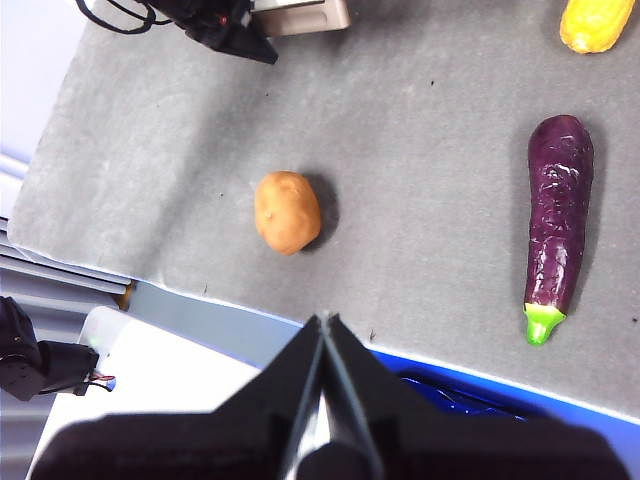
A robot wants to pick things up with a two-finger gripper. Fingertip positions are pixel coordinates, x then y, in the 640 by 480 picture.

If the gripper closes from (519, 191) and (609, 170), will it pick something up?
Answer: Yes

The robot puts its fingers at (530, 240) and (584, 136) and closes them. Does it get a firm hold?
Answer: No

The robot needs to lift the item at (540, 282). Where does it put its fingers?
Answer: [[518, 231], [606, 229]]

